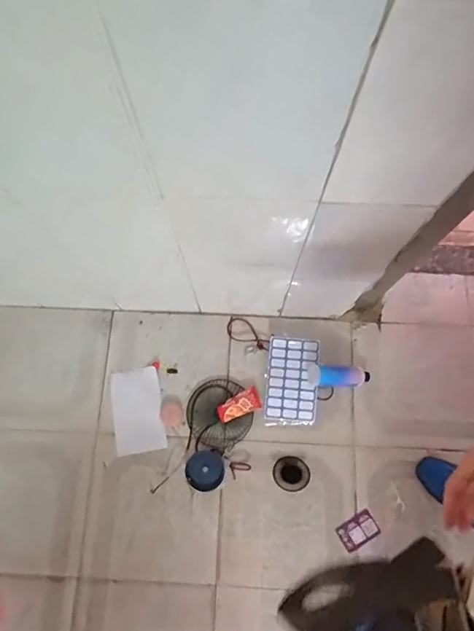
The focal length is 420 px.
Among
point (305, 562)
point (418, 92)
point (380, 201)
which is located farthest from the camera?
point (305, 562)

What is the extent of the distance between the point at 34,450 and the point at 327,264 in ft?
2.579

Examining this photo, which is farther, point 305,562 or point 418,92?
point 305,562

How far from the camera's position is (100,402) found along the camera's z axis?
3.347ft

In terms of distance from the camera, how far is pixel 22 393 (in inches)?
40.08

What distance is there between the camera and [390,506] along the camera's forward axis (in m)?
0.930

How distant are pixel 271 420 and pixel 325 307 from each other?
0.964 feet

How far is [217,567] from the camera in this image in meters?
0.914

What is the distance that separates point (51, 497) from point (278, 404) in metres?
0.556

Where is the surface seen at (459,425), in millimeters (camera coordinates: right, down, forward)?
(508, 251, 966)

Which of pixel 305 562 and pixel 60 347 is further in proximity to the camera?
pixel 60 347

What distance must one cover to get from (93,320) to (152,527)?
50.5 centimetres

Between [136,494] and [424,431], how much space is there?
66.8cm

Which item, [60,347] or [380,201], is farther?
[60,347]

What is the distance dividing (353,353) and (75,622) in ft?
2.778

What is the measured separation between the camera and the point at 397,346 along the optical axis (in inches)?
40.56

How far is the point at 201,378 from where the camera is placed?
1.025 m

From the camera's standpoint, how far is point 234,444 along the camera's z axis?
38.03 inches

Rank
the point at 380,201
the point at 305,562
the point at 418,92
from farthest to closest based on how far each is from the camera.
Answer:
the point at 305,562 → the point at 380,201 → the point at 418,92

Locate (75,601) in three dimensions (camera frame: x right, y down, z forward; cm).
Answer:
(-34.4, 61.0, 90.0)

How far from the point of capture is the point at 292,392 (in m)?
0.989

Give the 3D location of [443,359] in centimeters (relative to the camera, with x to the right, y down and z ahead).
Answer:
(49.5, 10.6, 101.4)

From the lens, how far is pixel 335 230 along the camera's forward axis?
595mm
